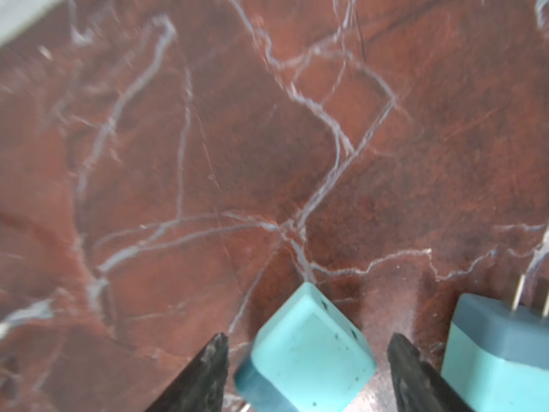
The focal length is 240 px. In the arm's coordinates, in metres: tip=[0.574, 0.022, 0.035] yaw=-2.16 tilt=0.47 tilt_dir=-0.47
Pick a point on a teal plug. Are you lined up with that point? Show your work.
Teal plug: at (519, 361)
Going straight down, the gripper lands at: (302, 344)
Error right in the picture ≈ 0.082 m
Error up in the picture ≈ -0.003 m
Picture right, in the arm's axes = (cos(yaw), sin(yaw)) = (cos(-2.16), sin(-2.16)) = (-0.556, -0.831)
Picture up, in the arm's axes = (-sin(yaw), cos(yaw)) = (0.831, -0.556)
Move = error right * picture right + error up * picture up = 0.082 * (-0.556, -0.831) + (-0.003) * (0.831, -0.556) = (-0.048, -0.066) m
Target = tip + move = (0.574, 0.022) + (-0.048, -0.066) = (0.526, -0.044) m
Length of the move = sqrt((-0.048)^2 + (-0.066)^2) = 0.082 m
Lined up (within 0.02 m)? 0.082 >= 0.02, so no
